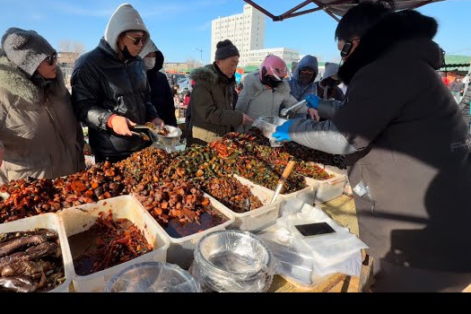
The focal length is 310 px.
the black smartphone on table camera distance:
1.17 m
